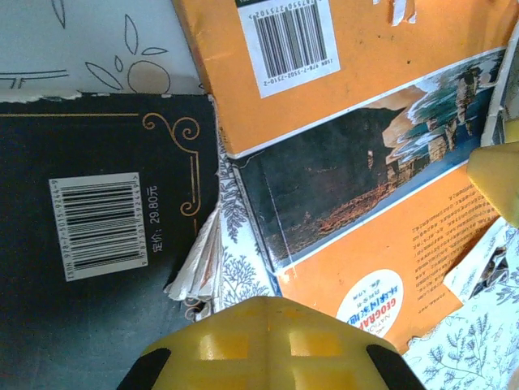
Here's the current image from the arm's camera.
TCP line-up move for the orange cover at (383, 57) = 4.7 centimeters right, 6.7 centimeters up.
the orange cover at (383, 57) offset from the gripper tips along pointing direction = 6.9 centimeters.
